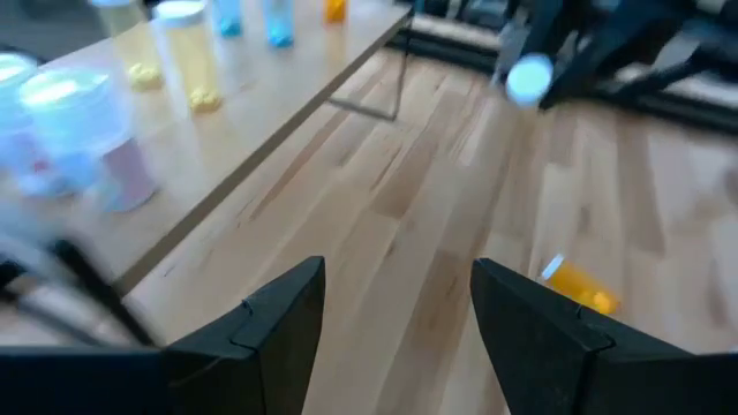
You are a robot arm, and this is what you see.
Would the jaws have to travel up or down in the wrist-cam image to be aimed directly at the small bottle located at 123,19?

up

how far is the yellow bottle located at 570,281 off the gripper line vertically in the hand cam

down: 118 mm

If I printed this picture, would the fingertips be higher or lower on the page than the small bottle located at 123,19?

lower

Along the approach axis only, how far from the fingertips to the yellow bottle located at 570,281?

196 mm

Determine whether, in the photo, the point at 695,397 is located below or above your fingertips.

below

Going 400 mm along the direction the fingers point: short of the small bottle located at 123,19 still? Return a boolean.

false

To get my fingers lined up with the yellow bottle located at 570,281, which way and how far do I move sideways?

right: 168 mm

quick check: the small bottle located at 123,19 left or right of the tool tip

left

